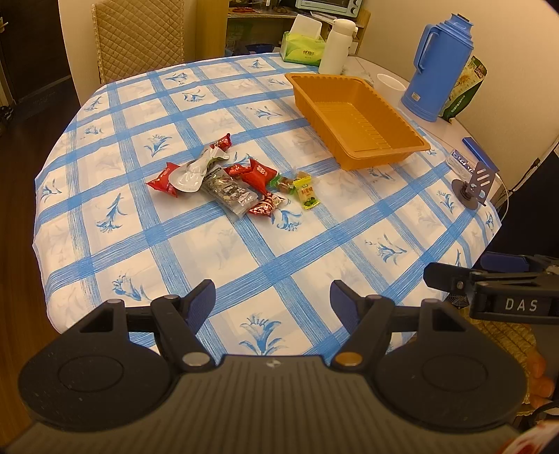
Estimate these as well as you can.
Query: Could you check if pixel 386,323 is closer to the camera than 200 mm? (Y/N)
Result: Y.
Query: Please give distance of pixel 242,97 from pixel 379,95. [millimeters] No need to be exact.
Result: Around 312 mm, point to point.
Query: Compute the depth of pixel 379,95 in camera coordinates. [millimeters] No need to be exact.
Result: Roughly 515 mm.
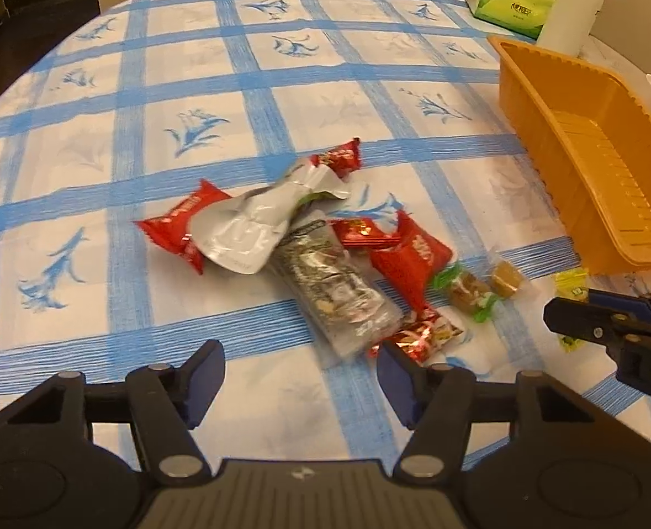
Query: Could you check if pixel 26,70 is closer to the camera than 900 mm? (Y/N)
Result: N.
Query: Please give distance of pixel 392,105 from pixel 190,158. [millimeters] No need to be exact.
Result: Around 188 mm, point to point.
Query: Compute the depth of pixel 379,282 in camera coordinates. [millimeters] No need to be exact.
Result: Roughly 247 mm.
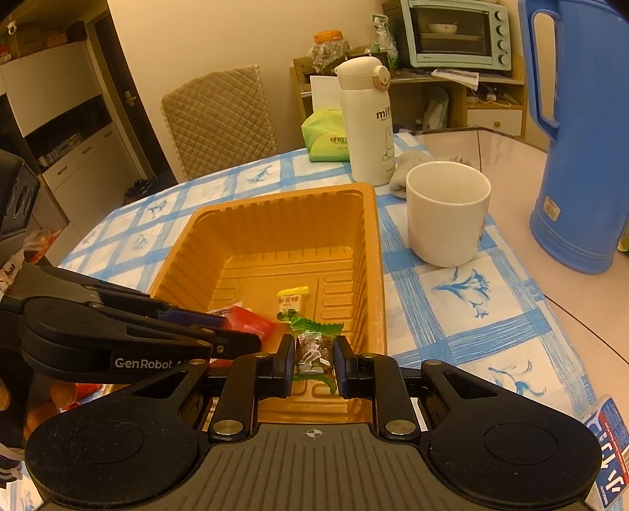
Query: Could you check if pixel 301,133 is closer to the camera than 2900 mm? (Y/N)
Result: Y.
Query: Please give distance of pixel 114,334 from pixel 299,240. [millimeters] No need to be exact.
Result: Around 259 mm, point to point.
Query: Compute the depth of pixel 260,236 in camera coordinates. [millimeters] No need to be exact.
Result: Roughly 341 mm.
